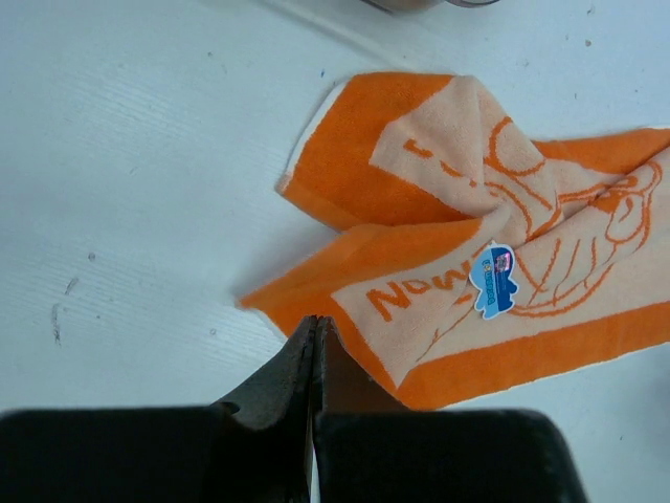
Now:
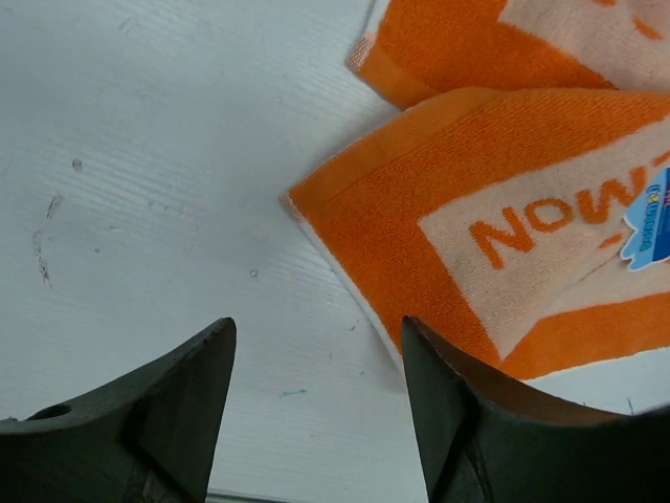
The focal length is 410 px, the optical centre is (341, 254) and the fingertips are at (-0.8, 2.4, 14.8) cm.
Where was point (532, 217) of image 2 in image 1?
[407, 285]
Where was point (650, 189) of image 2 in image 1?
[484, 262]
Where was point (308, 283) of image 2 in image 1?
[252, 337]
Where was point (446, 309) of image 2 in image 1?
[356, 352]
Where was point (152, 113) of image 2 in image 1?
[147, 222]
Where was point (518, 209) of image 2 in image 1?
[397, 282]
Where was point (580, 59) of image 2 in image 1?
[418, 185]
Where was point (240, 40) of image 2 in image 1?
[206, 177]
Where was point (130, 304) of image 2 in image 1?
[118, 356]
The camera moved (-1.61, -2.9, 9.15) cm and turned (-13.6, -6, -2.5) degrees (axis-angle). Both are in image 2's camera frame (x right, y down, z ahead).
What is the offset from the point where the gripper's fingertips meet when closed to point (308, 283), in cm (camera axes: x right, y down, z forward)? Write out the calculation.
Same point in image 1: (252, 337)
Lens distortion: small
With the camera's turn undone = (252, 337) rotated by (13.6, 6, 2.5) degrees = (296, 235)
Parallax in y = 235 − 283 = -48 px
Pixels from centre = 235 − 254 = -19 px
Depth = (focal length × move down − pixels from centre × move ahead) / parallax = (410 × (-2.9) − (-19) × 9.15) / (-48) = (-1189 − (-173.85)) / (-48) = -1015.15 / (-48) = 21.1 cm
Right of the camera = (x − centre x) × depth / focal length = (308 − 341) × 21.1 / 410 = -1.7 cm
Down from the camera = (y − centre y) × depth / focal length = (283 − 254) × 21.1 / 410 = 1.5 cm
Offset = (right, down, depth) − fingertips = (-1.7, 1.5, 21.1) − (-0.8, 2.4, 14.8) = (-0.9, -0.9, 6.3) cm
Between the fingers? no
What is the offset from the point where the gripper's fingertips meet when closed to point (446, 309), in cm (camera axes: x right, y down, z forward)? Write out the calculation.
Same point in image 1: (356, 352)
Lens distortion: small
With the camera's turn undone = (356, 352) rotated by (13.6, 6, 2.5) degrees = (396, 255)
Parallax in y = 255 − 309 = -54 px
Pixels from centre = 255 − 254 = 1 px
Depth = (focal length × move down − pixels from centre × move ahead) / parallax = (410 × (-2.9) − 1 × 9.15) / (-54) = (-1189 − 9.15) / (-54) = -1198.15 / (-54) = 22.2 cm
Right of the camera = (x − centre x) × depth / focal length = (446 − 341) × 22.2 / 410 = 5.7 cm
Down from the camera = (y − centre y) × depth / focal length = (309 − 254) × 22.2 / 410 = 3.0 cm
Offset = (right, down, depth) − fingertips = (5.7, 3.0, 22.2) − (-0.8, 2.4, 14.8) = (6.5, 0.6, 7.4) cm
Between the fingers? no
